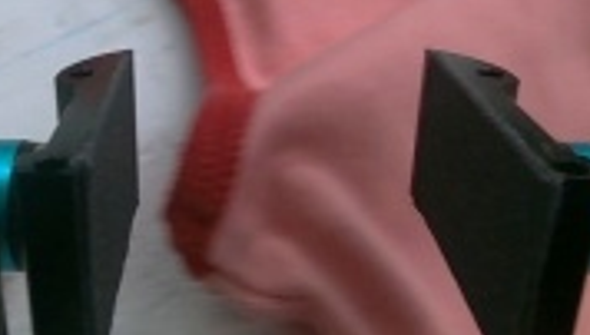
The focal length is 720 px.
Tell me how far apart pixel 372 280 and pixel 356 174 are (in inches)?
0.73

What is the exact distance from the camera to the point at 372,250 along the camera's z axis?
11.9 centimetres

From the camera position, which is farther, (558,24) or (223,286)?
(558,24)

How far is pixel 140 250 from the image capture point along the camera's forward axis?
135mm

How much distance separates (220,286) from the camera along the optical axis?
0.14 meters

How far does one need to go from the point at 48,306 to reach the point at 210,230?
1.93 inches

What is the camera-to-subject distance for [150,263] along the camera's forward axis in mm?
135

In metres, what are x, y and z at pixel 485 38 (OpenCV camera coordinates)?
(0.038, -0.026, 0.147)

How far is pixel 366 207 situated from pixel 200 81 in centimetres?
5.4

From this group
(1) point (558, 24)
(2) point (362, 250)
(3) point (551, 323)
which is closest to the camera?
(3) point (551, 323)

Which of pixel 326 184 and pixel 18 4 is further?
pixel 18 4

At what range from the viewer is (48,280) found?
79mm

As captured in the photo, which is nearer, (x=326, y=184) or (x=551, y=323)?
(x=551, y=323)

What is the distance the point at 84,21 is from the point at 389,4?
0.08 metres

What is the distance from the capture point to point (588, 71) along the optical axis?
160 mm

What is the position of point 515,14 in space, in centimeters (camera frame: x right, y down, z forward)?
(4.5, -3.2, 15.1)

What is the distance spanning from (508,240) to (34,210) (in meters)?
0.05

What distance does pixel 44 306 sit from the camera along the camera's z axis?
0.08 meters

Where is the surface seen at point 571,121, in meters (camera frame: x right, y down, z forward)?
(0.058, -0.010, 0.159)

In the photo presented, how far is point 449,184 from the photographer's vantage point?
0.10 m

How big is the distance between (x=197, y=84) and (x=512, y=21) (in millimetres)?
68

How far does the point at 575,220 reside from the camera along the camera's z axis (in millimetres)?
79

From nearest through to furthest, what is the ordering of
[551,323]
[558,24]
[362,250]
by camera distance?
1. [551,323]
2. [362,250]
3. [558,24]
